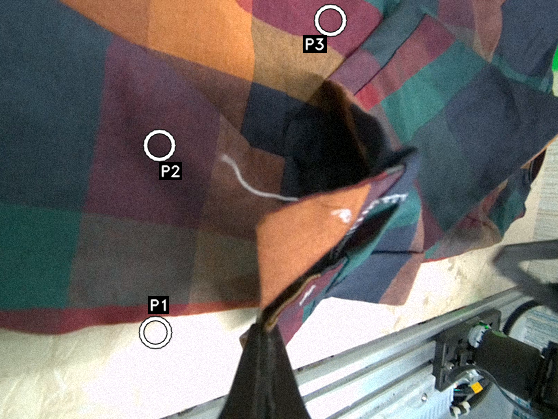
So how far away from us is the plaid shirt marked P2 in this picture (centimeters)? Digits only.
10.0
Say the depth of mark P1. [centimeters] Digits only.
12.5
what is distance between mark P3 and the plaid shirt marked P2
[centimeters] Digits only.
13.4
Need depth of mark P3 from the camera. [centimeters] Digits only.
15.2
